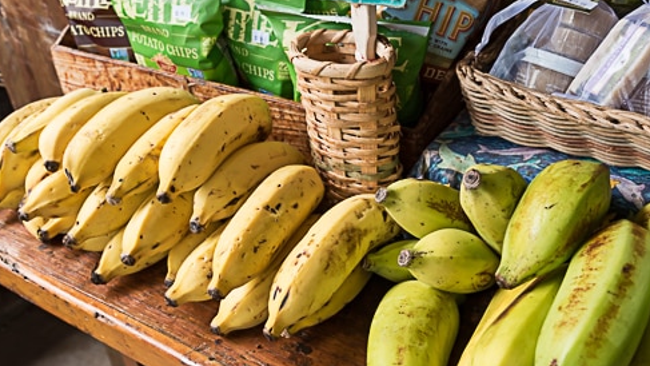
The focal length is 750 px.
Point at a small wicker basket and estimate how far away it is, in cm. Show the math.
Pixel: (349, 111)
Edge pixels: (329, 31), (369, 191)
Span in pixels = sqrt((369 - 329)^2 + (191 - 31)^2) = 165 px
Real span ≈ 13.4 cm
Distance from the camera = focal length * real span / span in pixels = 750 * 13.4 / 165 = 60.9 cm
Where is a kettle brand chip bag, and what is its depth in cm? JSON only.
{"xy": [172, 23], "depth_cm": 75.5}
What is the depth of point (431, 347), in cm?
50.7
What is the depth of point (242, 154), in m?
0.64
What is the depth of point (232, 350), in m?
0.58
